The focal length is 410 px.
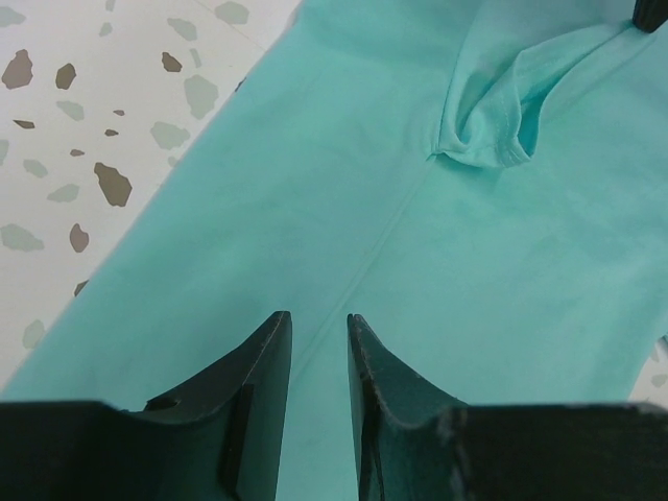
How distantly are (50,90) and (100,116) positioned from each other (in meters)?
0.03

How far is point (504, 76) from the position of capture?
0.26 m

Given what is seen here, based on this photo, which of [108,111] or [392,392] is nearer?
[392,392]

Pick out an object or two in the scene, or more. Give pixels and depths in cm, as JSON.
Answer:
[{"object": "teal cloth", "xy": [418, 251], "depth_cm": 25.3}]

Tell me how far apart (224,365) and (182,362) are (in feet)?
0.45

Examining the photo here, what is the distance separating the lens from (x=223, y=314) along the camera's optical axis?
22.2cm

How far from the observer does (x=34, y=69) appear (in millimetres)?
204

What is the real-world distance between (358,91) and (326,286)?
120mm

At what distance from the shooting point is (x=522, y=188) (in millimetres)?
275

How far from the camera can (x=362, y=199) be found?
0.804 ft

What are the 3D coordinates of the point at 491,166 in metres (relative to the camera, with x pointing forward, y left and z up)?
(0.251, -0.093, 0.054)

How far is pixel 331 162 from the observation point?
0.24m

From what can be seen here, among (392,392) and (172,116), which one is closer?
(392,392)

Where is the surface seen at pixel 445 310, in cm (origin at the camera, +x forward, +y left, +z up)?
(25.5, -6.6, -3.6)

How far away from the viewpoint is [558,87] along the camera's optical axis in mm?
273

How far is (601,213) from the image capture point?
0.956 ft

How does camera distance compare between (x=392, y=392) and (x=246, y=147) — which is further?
(x=246, y=147)

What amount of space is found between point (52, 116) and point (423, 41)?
0.22 metres
